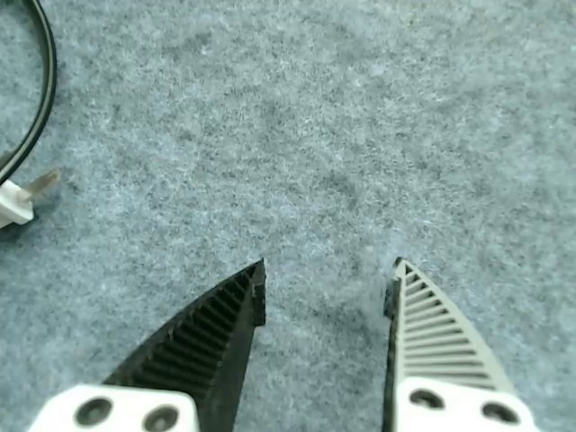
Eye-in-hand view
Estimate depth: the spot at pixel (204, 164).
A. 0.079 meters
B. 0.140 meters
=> B. 0.140 meters
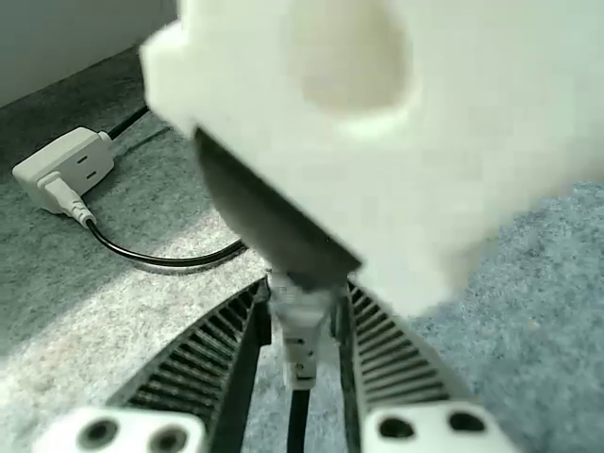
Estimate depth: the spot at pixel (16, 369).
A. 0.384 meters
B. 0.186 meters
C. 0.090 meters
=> B. 0.186 meters
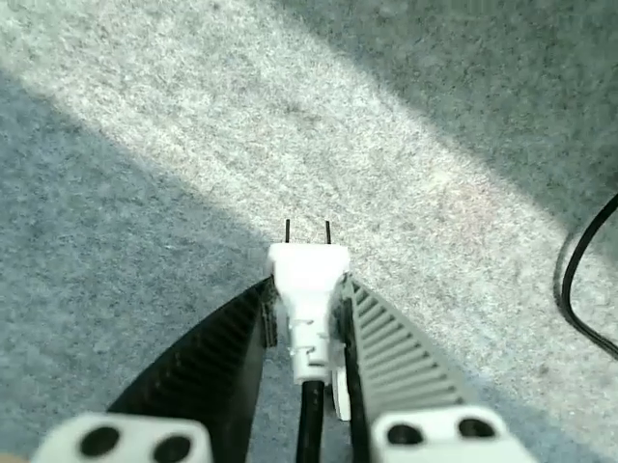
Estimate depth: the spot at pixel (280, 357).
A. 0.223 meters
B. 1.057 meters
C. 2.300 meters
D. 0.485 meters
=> A. 0.223 meters
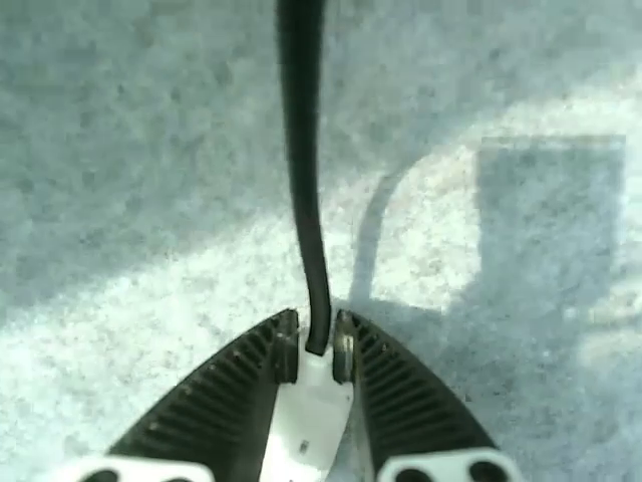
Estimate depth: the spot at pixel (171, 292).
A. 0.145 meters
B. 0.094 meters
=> A. 0.145 meters
